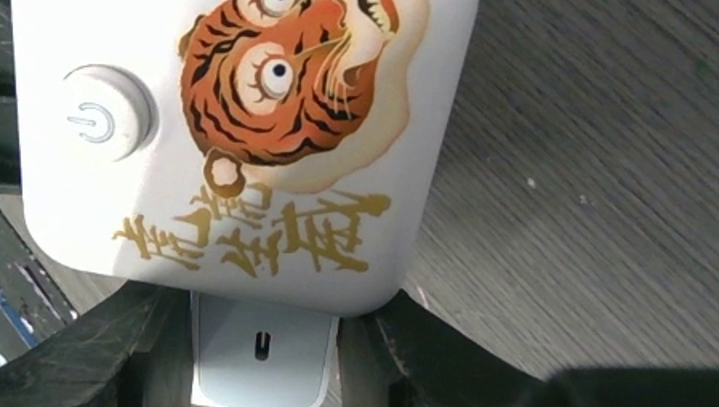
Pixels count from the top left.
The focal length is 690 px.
1. quick q: the surface at (x=588, y=354) under 11 cm from the cam? Answer yes or no.
no
2. Distance from camera to the surface at (x=567, y=64): does it exceed 20 cm? Answer yes or no.
no
3. what is distance of the surface at (x=679, y=247) to the camera
Looks like 15.1 cm.
4. Which has the larger depth value, the surface at (x=466, y=260) or the surface at (x=197, y=20)?
The surface at (x=466, y=260) is further.
5. the depth at the surface at (x=494, y=298)?
18.3 cm.
